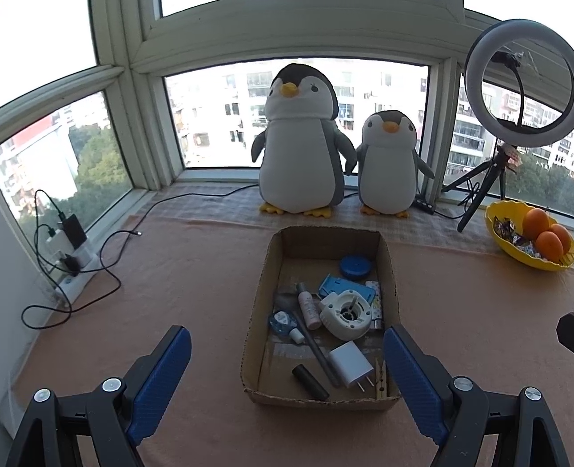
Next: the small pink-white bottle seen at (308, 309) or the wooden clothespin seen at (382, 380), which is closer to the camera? wooden clothespin
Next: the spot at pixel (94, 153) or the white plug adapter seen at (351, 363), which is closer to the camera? white plug adapter seen at (351, 363)
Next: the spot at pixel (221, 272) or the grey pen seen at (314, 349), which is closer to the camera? grey pen seen at (314, 349)
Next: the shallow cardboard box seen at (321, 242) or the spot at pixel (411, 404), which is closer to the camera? spot at pixel (411, 404)
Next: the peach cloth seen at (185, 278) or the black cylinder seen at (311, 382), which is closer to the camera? black cylinder
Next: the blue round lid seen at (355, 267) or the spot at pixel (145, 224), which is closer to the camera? blue round lid seen at (355, 267)
